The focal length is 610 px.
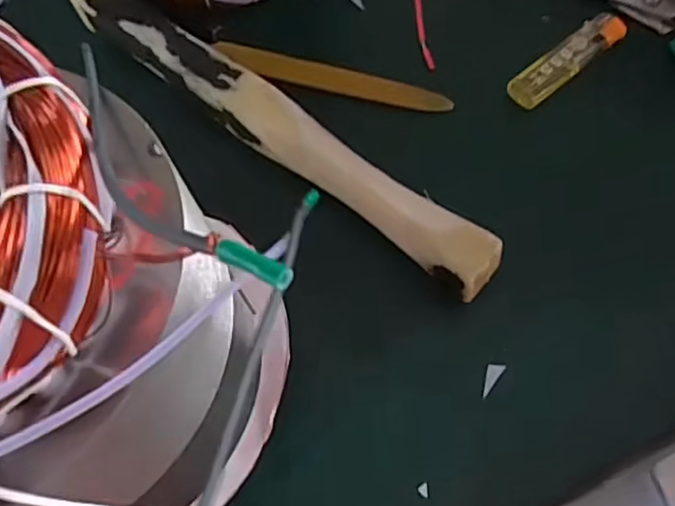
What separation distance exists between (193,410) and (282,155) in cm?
18.3

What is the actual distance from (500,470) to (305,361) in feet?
0.359

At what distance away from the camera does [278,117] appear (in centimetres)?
36.0

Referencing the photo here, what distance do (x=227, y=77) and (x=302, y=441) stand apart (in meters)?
0.216

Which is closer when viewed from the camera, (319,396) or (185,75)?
(319,396)

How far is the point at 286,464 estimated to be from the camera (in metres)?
0.288

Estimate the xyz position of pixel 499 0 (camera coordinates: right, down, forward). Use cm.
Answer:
(11.3, -17.1, 42.6)

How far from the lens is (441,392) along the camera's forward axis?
0.995ft

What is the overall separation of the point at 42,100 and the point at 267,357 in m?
0.173

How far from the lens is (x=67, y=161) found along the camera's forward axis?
0.157m

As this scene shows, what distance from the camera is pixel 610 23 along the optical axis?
0.389 m

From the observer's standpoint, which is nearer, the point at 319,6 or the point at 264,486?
the point at 264,486

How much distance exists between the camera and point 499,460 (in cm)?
28.5

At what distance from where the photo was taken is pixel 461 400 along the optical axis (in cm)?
30.1

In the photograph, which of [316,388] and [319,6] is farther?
[319,6]

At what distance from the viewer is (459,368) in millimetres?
310

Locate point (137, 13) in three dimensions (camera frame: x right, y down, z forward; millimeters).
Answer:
(-123, -148, 413)

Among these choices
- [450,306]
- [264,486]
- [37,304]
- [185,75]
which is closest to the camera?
[37,304]

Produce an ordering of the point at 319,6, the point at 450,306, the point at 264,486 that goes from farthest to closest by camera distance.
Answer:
1. the point at 319,6
2. the point at 450,306
3. the point at 264,486

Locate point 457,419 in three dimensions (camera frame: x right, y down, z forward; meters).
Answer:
(0.060, 0.083, 0.296)

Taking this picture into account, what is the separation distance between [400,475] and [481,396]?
2.23 inches

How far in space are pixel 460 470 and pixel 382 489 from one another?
38 millimetres

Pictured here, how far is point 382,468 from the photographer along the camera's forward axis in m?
0.288
